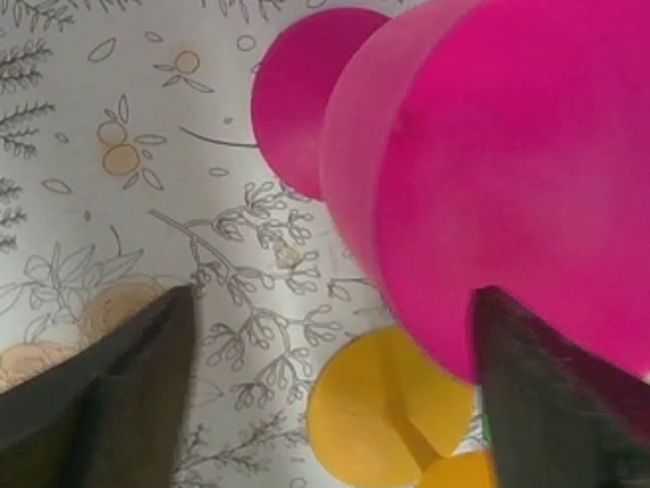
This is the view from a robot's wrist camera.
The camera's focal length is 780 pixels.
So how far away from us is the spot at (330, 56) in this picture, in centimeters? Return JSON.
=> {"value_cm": 28.1}
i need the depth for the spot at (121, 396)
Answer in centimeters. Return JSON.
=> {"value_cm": 10.0}
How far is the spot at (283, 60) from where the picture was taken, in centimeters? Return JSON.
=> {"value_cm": 28.1}
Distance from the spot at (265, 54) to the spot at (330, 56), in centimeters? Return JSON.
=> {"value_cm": 2.4}
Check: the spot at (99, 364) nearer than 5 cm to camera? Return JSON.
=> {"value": false}
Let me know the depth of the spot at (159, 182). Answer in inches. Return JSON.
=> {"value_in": 11.2}
